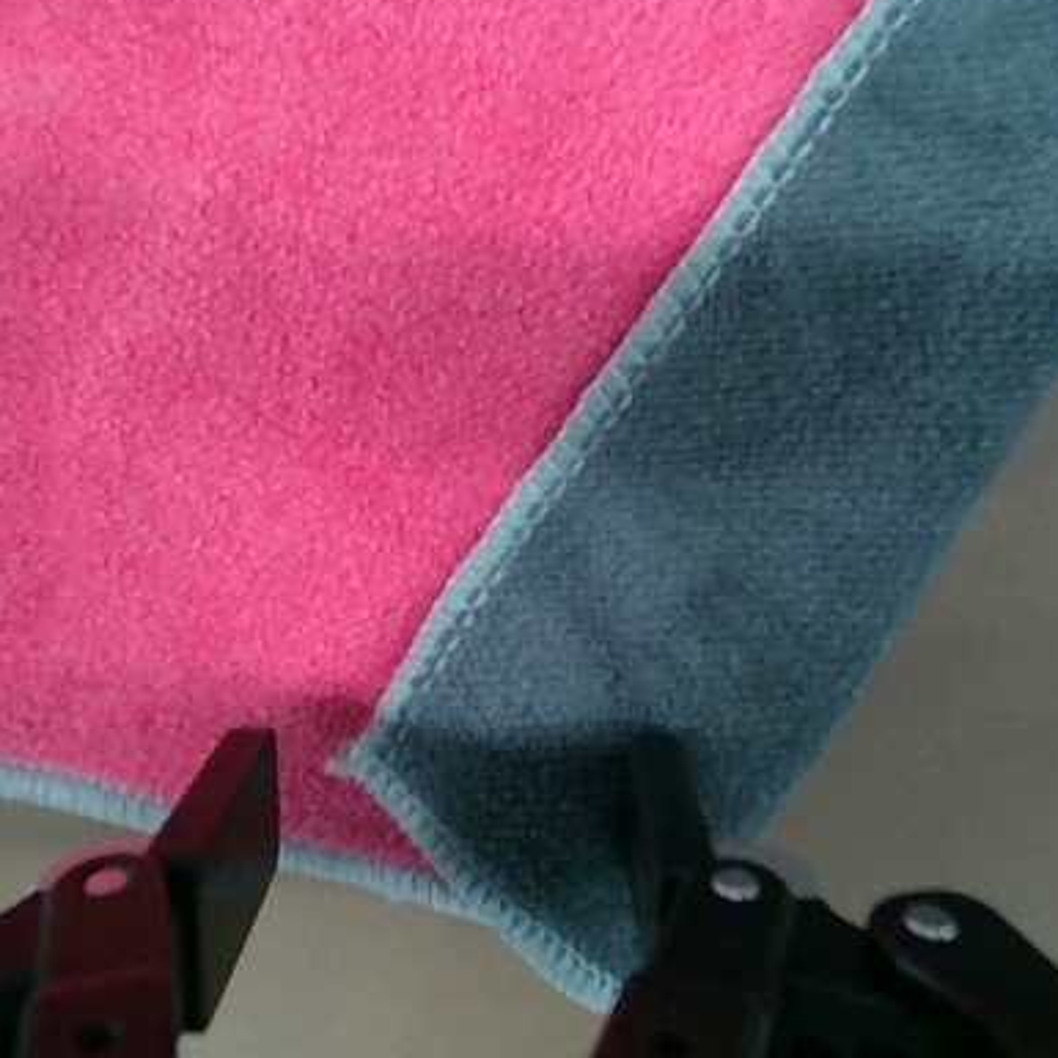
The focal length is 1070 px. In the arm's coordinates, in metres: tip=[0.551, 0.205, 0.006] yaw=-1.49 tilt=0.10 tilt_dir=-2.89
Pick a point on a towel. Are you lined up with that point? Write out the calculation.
Towel: pixel (432, 254)
Spot straight below the gripper: (459, 789)
Error right in the image ~ -0.001 m
Error up in the image ~ 0.081 m
Image right, in the arm's axes = (cos(yaw), sin(yaw)) = (cos(-1.49), sin(-1.49)) = (0.081, -0.997)
Image up, in the arm's axes = (-sin(yaw), cos(yaw)) = (0.997, 0.081)
Move = error right * image right + error up * image up = -0.001 * (0.081, -0.997) + 0.081 * (0.997, 0.081) = (0.081, 0.008) m
Target = tip + move = (0.551, 0.205) + (0.081, 0.008) = (0.632, 0.213) m
Length of the move = sqrt(0.081**2 + 0.008**2) = 0.081 m
Lined up (within 0.02 m)? 0.081 >= 0.02, so no
